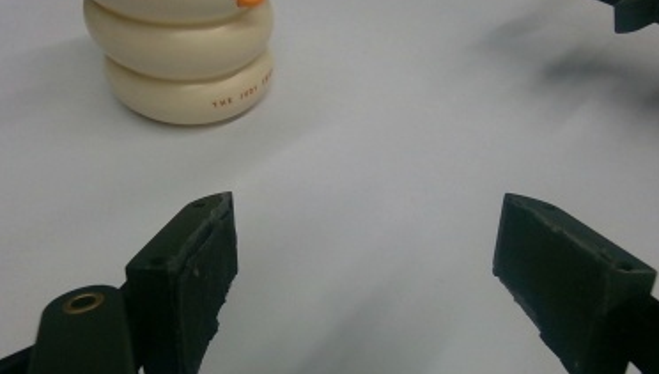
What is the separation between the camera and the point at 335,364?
0.162 metres

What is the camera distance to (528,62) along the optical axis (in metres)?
0.351

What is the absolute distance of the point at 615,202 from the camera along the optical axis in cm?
24.9

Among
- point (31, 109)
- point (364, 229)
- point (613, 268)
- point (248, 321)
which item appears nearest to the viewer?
point (613, 268)

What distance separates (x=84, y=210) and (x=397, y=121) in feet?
0.646

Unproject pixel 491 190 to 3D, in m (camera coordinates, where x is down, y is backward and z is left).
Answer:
(0.002, -0.241, -0.102)

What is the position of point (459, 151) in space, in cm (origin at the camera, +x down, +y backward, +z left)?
(-2.4, -26.1, -8.9)

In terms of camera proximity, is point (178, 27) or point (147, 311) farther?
point (178, 27)

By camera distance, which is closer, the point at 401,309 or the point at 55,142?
the point at 401,309

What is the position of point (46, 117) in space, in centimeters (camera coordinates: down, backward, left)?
(-4.1, -22.8, 16.7)

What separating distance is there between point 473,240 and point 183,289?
0.597ft

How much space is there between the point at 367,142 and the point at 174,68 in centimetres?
12.2

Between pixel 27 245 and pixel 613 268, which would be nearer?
pixel 613 268

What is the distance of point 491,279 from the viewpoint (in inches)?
7.88

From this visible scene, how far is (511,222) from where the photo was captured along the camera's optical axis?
0.300 feet

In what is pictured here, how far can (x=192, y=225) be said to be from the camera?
0.265 ft

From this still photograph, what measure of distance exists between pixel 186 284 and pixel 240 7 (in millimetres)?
164

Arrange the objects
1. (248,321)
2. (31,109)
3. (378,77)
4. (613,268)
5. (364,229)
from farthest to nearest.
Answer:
1. (378,77)
2. (31,109)
3. (364,229)
4. (248,321)
5. (613,268)

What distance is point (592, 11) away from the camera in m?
0.444

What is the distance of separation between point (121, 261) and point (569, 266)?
178mm

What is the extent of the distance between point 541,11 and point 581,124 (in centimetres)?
19.7

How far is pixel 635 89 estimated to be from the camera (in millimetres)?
346

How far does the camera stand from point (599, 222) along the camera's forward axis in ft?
0.775
